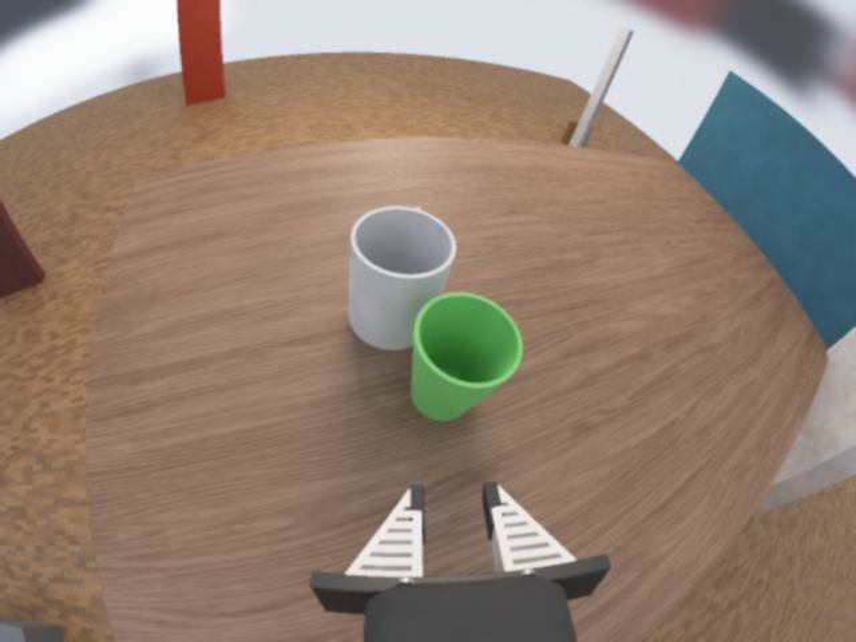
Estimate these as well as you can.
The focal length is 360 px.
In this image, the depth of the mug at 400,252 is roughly thirteen inches.
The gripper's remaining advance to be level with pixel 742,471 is four inches.
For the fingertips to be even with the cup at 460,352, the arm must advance seven inches.
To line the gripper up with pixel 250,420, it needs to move six inches to the left.
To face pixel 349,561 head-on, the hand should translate three inches to the left and five inches down.
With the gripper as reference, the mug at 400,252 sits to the left.
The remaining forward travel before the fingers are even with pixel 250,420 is four inches.
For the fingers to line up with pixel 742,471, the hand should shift fifteen inches to the right.
